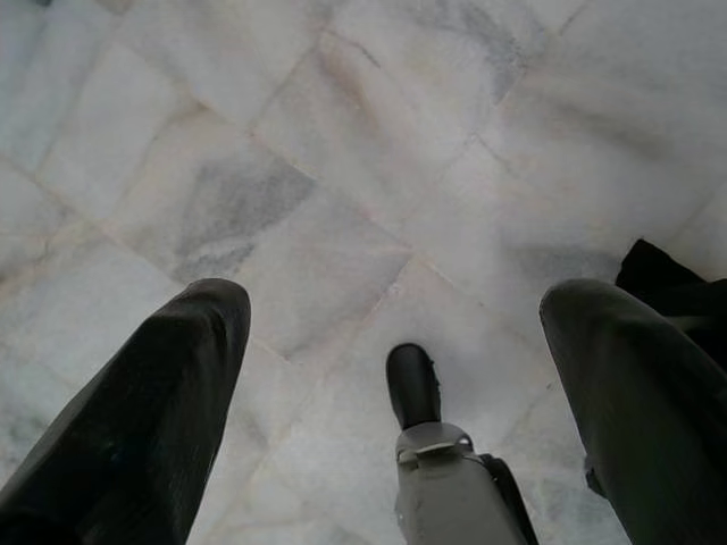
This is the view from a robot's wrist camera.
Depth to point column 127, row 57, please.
Roughly 707 mm.
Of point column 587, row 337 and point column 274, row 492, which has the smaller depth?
Point column 587, row 337.
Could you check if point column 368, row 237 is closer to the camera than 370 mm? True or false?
False.
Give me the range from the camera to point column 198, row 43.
Roughly 698 mm.
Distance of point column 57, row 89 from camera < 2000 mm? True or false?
True.
